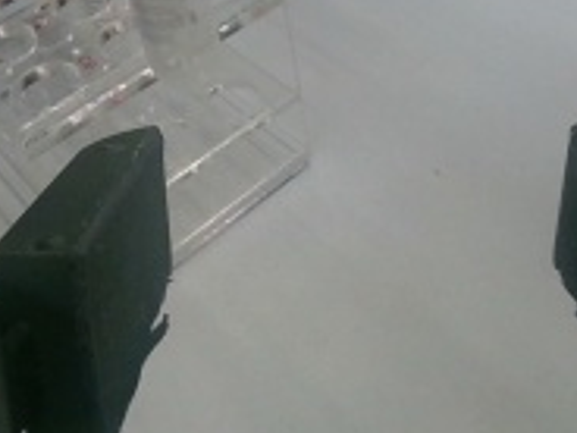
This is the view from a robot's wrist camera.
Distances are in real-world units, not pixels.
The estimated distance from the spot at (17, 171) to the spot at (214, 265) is 8.6 centimetres.
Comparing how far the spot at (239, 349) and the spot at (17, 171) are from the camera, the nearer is the spot at (239, 349).
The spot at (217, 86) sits 21.6 centimetres from the camera.
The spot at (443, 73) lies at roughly 25.3 centimetres from the camera.
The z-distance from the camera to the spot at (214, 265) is 21.5 centimetres.
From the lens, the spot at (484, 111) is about 23.9 centimetres away.
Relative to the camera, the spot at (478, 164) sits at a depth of 22.5 centimetres.
